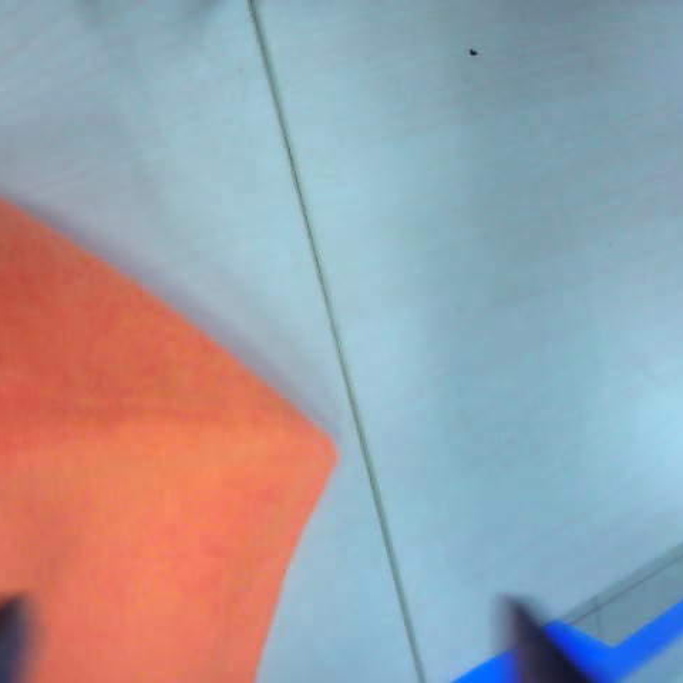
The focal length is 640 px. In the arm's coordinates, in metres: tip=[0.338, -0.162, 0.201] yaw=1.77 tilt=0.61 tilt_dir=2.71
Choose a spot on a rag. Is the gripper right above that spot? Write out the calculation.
Rag: pixel (73, 471)
Going straight down, the gripper lands at: (137, 431)
Gap right in the picture ≈ -0.022 m
Gap up in the picture ≈ -0.014 m
Picture right, in the arm's axes = (cos(yaw), sin(yaw)) = (cos(1.77), sin(1.77)) = (-0.198, 0.980)
Picture up, in the arm's axes = (-sin(yaw), cos(yaw)) = (-0.980, -0.198)
Move = gap right × picture right + gap up × picture up = -0.022 × (-0.198, 0.980) + (-0.014) × (-0.980, -0.198) = (0.018, -0.019) m
Target = tip + move = (0.338, -0.162) + (0.018, -0.019) = (0.356, -0.181) m
Length of the move = √(0.018² + (-0.019)²) = 0.026 m
Lined up (within 0.02 m)? 0.026 ≥ 0.02, so no
